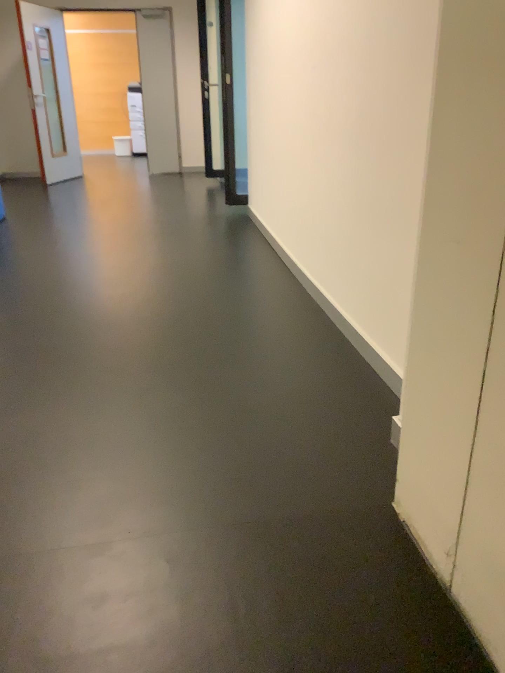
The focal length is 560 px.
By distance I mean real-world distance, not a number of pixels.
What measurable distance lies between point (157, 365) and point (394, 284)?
0.94 meters

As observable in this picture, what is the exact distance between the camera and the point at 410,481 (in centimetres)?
128

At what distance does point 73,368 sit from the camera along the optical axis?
2160 millimetres

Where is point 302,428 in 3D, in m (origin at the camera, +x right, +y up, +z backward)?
(0.16, -0.31, -1.74)

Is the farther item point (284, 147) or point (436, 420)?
point (284, 147)

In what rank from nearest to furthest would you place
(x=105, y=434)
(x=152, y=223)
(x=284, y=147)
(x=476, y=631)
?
(x=476, y=631) < (x=105, y=434) < (x=284, y=147) < (x=152, y=223)

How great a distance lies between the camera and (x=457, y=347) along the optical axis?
1.01 m

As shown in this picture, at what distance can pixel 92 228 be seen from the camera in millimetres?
4465

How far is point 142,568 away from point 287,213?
2.46 metres

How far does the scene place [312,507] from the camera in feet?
4.57

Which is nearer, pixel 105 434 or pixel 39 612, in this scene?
pixel 39 612

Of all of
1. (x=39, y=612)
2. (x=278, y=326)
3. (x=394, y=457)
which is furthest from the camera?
(x=278, y=326)

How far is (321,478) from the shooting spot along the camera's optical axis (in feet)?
4.92

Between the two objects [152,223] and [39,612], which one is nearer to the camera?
[39,612]

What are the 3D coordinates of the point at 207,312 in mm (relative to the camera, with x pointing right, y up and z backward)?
(-210, 78, -2689)

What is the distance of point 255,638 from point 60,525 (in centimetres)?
56

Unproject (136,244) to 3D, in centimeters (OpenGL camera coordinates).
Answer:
(-81, 60, -396)

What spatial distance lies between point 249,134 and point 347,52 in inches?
91.7

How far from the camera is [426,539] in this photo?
1.22 metres

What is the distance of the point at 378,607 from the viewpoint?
1.11 m

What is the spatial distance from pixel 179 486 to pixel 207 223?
3317 mm

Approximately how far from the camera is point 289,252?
11.0ft

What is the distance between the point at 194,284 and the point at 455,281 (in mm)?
2215
